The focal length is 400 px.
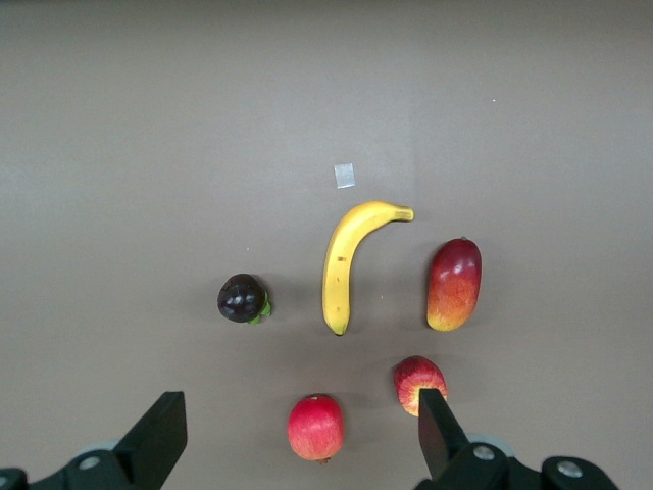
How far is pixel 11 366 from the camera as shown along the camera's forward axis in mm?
565

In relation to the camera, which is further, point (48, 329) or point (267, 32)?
point (48, 329)

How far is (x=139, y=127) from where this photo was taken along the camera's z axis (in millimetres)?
521

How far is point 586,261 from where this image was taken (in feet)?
1.709

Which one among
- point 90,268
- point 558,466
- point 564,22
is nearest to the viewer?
point 558,466

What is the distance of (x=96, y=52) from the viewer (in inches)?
20.14

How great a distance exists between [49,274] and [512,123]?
0.658m

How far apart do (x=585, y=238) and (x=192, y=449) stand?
620 millimetres

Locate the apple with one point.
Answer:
[417, 381]

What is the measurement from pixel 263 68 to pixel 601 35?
0.426m

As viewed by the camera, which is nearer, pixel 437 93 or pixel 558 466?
pixel 558 466

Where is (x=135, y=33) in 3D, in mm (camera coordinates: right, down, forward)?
(-252, -280, 507)

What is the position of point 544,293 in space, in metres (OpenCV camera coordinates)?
(0.288, 0.059, 0.527)

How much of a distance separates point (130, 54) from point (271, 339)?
0.421 metres

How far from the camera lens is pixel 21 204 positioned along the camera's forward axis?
0.537 m

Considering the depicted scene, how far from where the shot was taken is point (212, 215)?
53.1 cm

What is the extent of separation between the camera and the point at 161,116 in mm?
518

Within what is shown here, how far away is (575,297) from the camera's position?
1.727ft

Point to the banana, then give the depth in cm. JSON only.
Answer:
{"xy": [347, 260], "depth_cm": 49.6}
